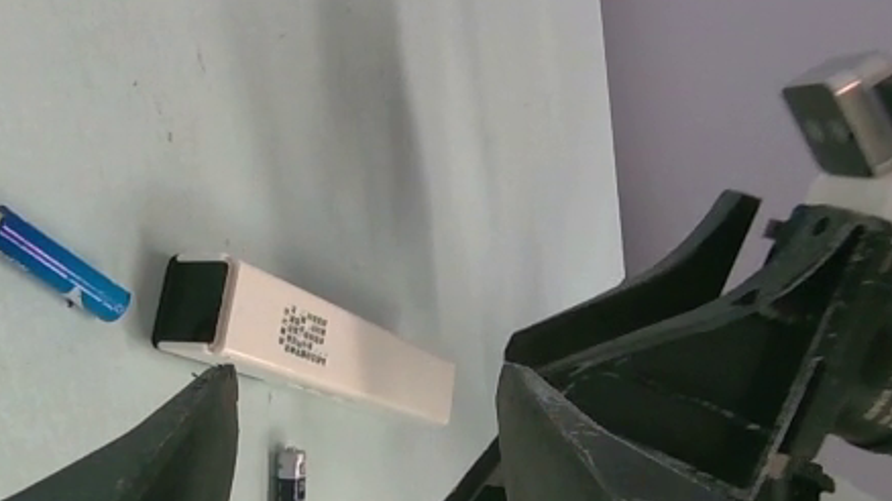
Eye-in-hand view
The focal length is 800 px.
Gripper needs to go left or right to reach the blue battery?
That's left.
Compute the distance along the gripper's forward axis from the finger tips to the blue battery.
Looks like 1.8 inches.
